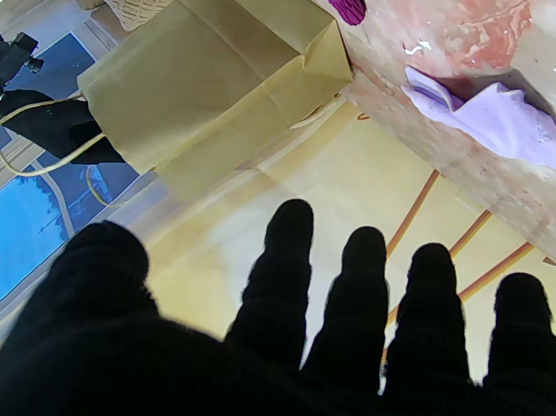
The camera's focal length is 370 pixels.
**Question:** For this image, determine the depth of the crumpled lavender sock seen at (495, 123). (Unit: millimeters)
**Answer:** 242 millimeters, roughly.

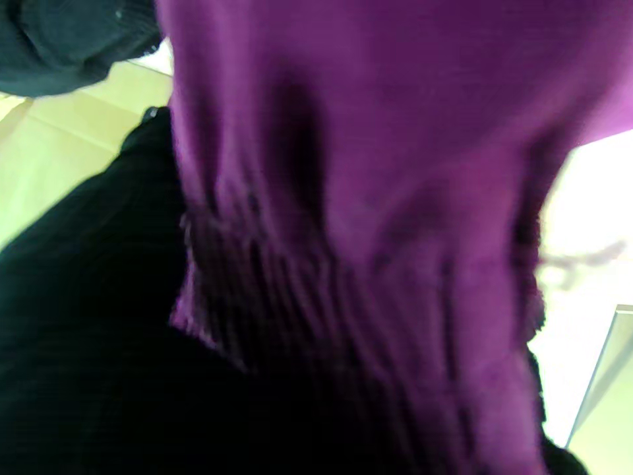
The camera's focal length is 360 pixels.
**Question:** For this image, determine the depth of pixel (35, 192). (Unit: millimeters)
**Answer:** 392 millimeters, roughly.

